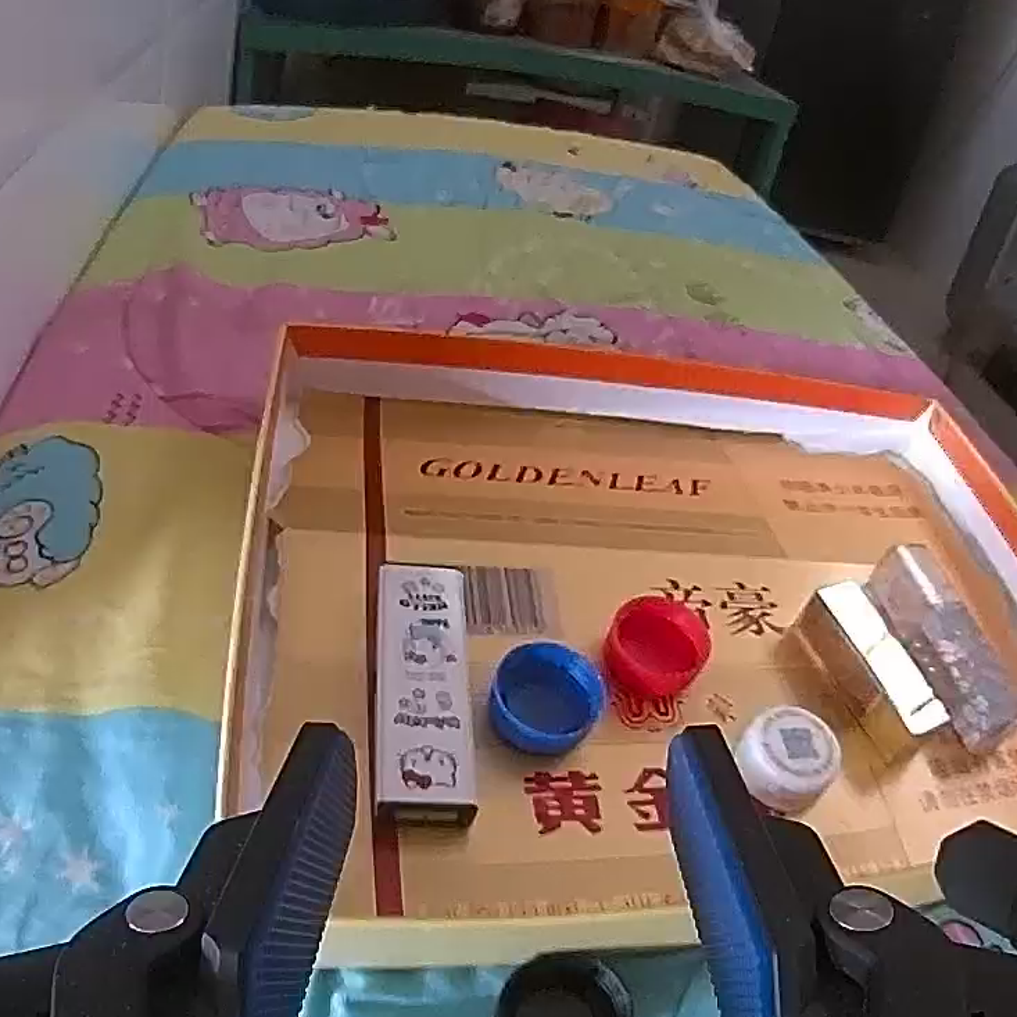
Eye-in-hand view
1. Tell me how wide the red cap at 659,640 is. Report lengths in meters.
My estimate is 0.031 m.
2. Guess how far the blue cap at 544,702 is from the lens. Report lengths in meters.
Close to 0.231 m.
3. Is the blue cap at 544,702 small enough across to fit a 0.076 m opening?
Yes.
